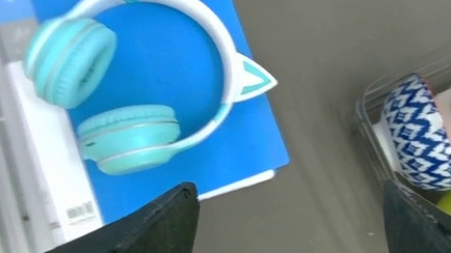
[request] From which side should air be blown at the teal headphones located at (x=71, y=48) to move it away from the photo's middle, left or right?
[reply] right
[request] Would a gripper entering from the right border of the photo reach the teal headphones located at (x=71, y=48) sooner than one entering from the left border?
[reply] no
